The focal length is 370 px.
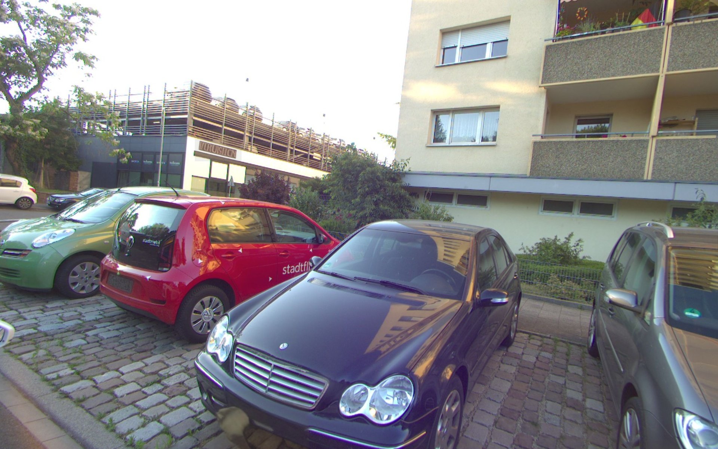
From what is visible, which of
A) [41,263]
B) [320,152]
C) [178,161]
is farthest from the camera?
[320,152]

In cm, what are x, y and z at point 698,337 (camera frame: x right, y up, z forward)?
(189, -55, 207)

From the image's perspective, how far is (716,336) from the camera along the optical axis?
214 centimetres

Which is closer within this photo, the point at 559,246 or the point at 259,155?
the point at 559,246

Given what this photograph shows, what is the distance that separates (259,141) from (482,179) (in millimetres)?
32147

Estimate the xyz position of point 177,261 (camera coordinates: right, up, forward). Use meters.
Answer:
(-1.82, -0.26, 3.68)

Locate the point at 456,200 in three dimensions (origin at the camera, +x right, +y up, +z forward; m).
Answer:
(3.35, 1.14, 12.88)

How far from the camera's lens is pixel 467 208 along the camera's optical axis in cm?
1264

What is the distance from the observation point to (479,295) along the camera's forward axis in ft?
9.30

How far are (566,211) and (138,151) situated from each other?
1256 inches

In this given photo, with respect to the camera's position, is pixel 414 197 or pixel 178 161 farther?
pixel 178 161

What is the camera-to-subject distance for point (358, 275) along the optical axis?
11.6ft

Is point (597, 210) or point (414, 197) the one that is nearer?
point (597, 210)

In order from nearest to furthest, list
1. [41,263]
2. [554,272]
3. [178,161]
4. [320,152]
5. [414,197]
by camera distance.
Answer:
[41,263]
[554,272]
[414,197]
[178,161]
[320,152]

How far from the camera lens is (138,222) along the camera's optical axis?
14.3ft

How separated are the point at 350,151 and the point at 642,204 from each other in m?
9.18

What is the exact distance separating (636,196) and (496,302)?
8985 mm

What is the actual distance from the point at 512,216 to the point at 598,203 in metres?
2.33

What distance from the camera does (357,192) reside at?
13.5 m

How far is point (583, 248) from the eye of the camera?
420 inches

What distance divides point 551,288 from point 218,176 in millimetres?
28003

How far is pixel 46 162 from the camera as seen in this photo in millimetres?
30546

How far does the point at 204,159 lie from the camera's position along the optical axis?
1143 inches
